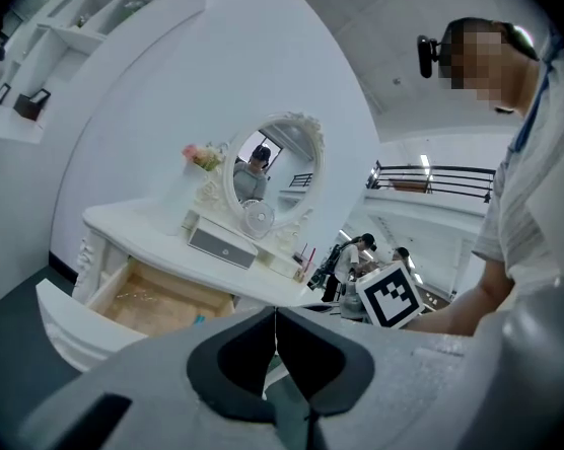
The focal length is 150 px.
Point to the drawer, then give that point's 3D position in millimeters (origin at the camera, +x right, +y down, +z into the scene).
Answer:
(158, 301), at (-334, 206, 317)

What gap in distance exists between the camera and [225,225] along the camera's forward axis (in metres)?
0.66

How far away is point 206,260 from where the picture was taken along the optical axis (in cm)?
43.3

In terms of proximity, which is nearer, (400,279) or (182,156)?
(400,279)

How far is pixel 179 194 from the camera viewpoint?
1.327 ft

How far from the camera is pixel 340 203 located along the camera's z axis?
1045mm

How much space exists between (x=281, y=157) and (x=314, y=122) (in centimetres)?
28.9

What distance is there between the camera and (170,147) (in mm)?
575

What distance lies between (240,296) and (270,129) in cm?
81.4

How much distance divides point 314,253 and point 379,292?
924 mm

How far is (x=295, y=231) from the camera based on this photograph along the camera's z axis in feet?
3.02

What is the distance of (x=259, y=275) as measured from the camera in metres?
0.60

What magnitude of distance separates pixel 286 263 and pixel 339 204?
569mm

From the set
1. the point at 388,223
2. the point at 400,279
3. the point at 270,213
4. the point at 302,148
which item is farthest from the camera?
the point at 388,223

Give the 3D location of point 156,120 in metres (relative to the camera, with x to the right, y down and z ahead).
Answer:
(-0.580, -0.504, 0.515)

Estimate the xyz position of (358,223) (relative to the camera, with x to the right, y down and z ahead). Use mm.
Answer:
(2242, -57, 4247)

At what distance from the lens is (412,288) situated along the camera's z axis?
0.437 feet

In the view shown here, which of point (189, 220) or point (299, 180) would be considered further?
point (299, 180)
